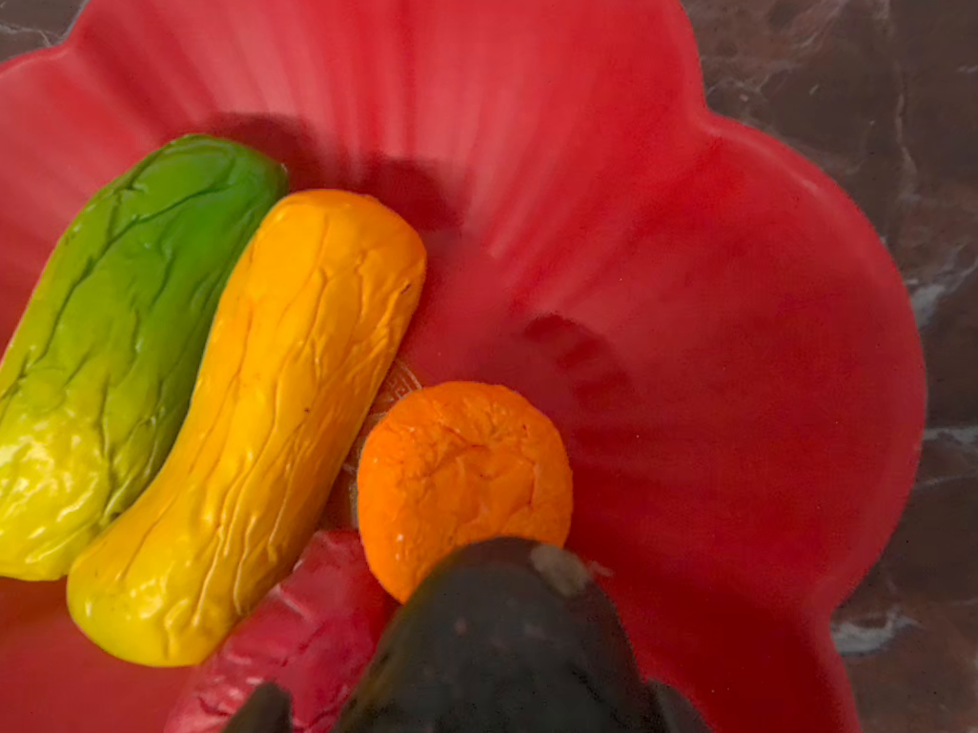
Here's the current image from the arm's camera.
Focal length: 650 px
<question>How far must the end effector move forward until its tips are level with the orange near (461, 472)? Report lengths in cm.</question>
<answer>4.5 cm</answer>
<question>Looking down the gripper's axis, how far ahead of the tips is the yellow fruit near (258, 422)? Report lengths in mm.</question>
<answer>60 mm</answer>
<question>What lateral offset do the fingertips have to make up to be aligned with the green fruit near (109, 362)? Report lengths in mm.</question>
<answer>82 mm to the left</answer>
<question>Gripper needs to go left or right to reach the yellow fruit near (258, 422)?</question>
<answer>Left</answer>
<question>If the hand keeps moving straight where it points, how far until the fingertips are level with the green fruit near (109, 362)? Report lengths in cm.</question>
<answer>7.6 cm</answer>
